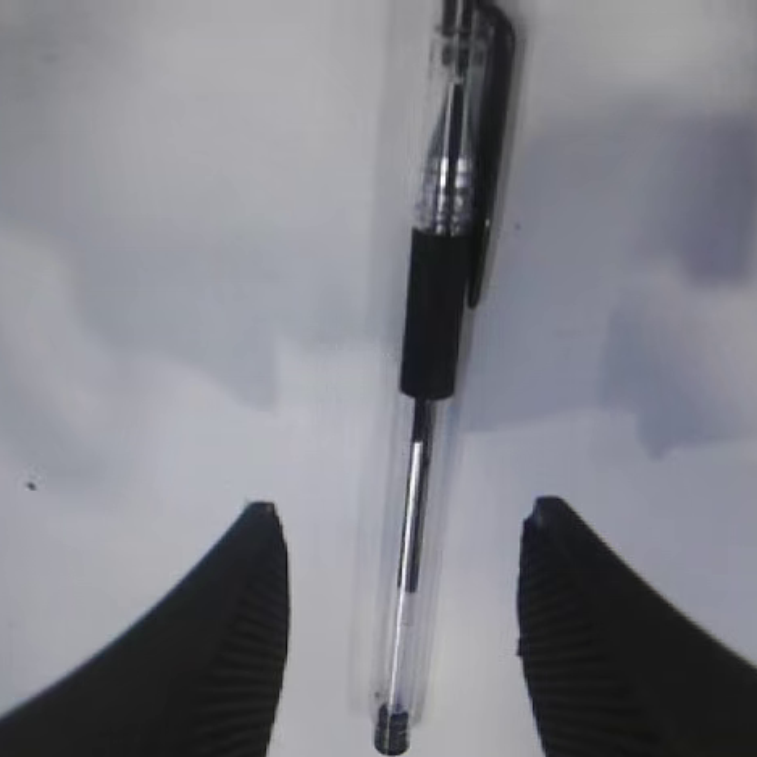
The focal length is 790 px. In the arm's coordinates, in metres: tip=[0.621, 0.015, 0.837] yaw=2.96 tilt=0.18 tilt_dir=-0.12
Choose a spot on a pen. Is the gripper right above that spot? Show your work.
Pen: at (434, 307)
Spot straight below the gripper: (426, 416)
Offset right in the image ~ 0.002 m
Offset up in the image ~ 0.024 m
Image right, in the arm's axes = (cos(yaw), sin(yaw)) = (cos(2.96), sin(2.96)) = (-0.984, 0.181)
Image up, in the arm's axes = (-sin(yaw), cos(yaw)) = (-0.181, -0.984)
Move = offset right * image right + offset up * image up = 0.002 * (-0.984, 0.181) + 0.024 * (-0.181, -0.984) = (-0.006, -0.023) m
New position = tip + move = (0.621, 0.015) + (-0.006, -0.023) = (0.615, -0.008) m
Length of the move = sqrt((-0.006)**2 + (-0.023)**2) = 0.024 m
Lined up (within 0.02 m)? 0.024 >= 0.02, so no
